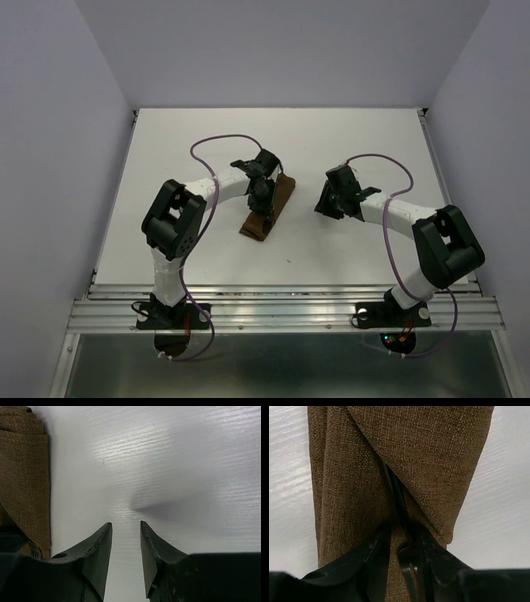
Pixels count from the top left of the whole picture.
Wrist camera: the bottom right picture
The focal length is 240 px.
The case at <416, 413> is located 7.1 cm from the end effector's fingertips.
